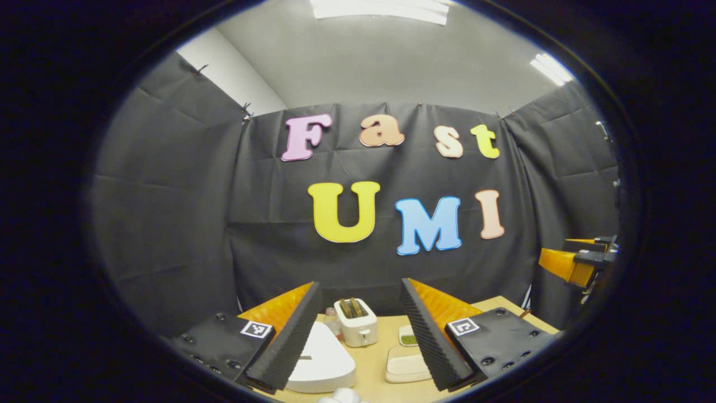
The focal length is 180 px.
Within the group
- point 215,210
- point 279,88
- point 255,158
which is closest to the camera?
point 215,210

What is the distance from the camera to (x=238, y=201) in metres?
0.748

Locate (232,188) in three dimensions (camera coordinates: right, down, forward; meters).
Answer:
(-0.643, -0.085, 0.755)

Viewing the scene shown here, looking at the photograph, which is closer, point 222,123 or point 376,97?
point 222,123

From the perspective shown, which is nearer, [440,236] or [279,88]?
[440,236]

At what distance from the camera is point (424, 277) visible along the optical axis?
649 millimetres

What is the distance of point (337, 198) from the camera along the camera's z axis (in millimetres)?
737

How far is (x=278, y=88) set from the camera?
150.0 centimetres

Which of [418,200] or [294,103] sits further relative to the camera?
[294,103]

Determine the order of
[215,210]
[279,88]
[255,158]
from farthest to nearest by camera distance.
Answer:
[279,88], [255,158], [215,210]

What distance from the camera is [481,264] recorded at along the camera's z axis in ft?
1.957

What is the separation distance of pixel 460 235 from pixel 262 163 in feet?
3.204

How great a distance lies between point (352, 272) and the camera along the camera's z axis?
2.282 ft

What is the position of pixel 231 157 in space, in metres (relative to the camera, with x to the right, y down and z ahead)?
(-0.692, -0.283, 0.774)

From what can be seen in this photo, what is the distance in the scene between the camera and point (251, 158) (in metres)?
0.772

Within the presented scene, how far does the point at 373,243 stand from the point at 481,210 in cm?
50.2

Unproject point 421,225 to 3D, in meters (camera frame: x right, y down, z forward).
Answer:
(0.255, 0.102, 0.678)

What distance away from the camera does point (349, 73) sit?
1.386 m

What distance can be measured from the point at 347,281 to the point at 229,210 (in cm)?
69.8

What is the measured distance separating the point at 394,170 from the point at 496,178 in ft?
1.603

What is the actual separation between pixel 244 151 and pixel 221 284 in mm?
782

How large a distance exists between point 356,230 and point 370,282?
0.265 m

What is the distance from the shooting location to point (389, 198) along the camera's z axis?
726mm
